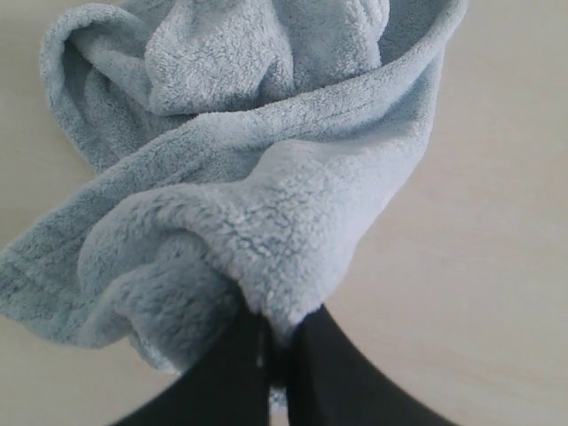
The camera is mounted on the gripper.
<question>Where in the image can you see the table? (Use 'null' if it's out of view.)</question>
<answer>x=497, y=222</answer>
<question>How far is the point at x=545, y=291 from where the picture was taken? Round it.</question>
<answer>0.29 m</answer>
